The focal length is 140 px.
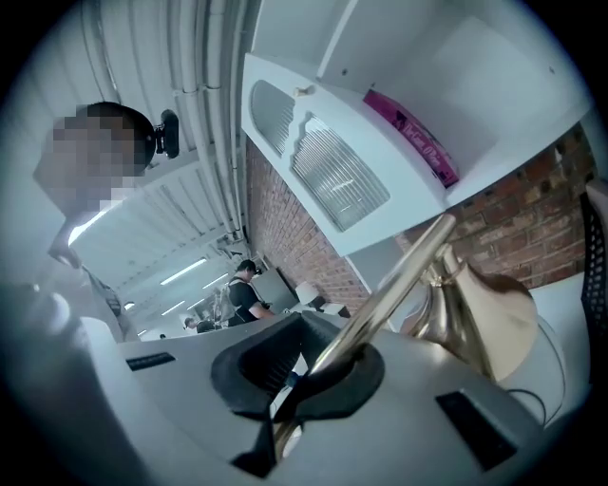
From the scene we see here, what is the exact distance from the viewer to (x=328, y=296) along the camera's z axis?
148.3cm

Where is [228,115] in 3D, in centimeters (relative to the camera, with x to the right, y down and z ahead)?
(-62.2, -109.2, 91.7)

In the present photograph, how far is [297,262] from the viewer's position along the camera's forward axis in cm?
169.6

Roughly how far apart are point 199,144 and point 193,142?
48.9 cm

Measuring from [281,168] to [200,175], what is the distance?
185.4 cm

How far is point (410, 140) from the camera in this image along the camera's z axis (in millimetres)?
195

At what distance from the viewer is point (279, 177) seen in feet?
3.569

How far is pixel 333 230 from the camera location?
15.37 inches

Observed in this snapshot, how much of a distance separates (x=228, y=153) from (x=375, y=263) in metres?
1.617

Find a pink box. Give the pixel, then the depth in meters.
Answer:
(413, 138), 0.191 meters

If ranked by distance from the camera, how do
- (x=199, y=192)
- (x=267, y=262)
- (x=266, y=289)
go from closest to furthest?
(x=199, y=192)
(x=266, y=289)
(x=267, y=262)

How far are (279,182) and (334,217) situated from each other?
2.968ft

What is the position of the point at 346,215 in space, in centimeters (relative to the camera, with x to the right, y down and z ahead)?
(11.2, -6.3, 33.7)

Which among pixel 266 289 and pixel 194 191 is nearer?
pixel 194 191

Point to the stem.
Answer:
[408, 276]

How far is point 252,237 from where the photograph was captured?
3226 mm

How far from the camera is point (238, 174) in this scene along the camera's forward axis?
157.4 cm

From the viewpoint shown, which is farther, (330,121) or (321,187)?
(321,187)

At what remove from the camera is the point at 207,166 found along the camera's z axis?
1151mm

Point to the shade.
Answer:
[484,324]
